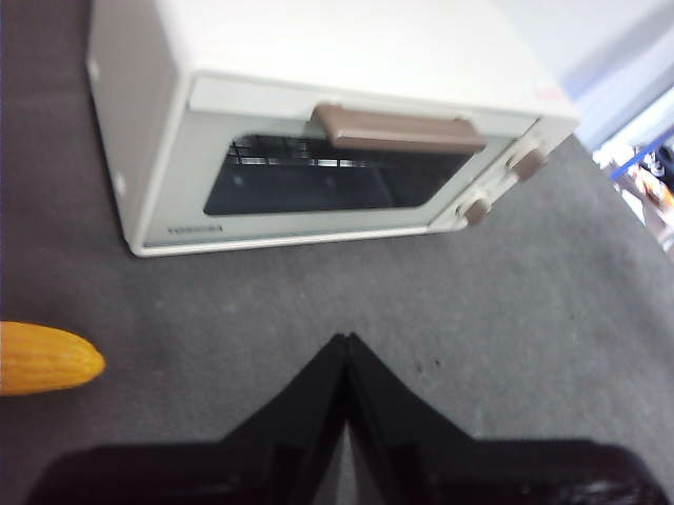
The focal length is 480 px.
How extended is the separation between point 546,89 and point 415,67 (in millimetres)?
156

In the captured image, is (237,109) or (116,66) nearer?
(237,109)

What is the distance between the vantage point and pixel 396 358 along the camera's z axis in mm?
446

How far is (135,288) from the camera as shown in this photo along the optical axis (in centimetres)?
37.0

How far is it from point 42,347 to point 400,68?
0.29 meters

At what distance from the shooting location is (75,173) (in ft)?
1.32

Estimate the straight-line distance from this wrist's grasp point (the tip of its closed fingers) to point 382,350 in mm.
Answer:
328

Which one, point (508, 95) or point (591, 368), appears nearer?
point (508, 95)

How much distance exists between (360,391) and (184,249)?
0.31 meters

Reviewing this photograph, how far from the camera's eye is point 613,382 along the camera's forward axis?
0.57 metres

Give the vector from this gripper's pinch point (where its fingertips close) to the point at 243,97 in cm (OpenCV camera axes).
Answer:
(-5.6, -11.4, 13.7)

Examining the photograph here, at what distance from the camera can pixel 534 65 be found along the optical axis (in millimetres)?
447

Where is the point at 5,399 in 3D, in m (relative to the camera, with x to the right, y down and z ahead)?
(-0.208, 0.090, 0.293)

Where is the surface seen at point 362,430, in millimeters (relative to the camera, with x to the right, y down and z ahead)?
(4, 35, 95)

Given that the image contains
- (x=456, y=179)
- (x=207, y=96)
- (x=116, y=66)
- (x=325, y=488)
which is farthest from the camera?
(x=456, y=179)

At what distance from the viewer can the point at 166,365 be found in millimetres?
349

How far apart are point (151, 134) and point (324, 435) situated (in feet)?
0.81

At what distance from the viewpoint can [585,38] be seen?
1071 millimetres

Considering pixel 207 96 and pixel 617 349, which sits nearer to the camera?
pixel 207 96

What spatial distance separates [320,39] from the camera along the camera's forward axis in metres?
0.30

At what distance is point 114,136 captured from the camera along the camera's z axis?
36.2 cm

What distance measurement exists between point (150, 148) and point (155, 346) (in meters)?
0.15

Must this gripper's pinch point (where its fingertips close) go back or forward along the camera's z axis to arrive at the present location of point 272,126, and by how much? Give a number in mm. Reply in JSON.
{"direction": "forward", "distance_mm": 168}

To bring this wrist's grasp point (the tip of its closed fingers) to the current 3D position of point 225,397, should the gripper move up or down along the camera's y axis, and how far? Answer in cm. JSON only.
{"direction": "down", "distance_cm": 7.7}

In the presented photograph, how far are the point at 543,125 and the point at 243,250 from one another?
0.933 ft

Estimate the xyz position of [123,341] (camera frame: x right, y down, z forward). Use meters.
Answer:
(-0.158, 0.063, 0.345)

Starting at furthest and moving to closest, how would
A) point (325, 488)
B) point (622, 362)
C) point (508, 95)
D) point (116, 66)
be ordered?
point (622, 362), point (508, 95), point (116, 66), point (325, 488)
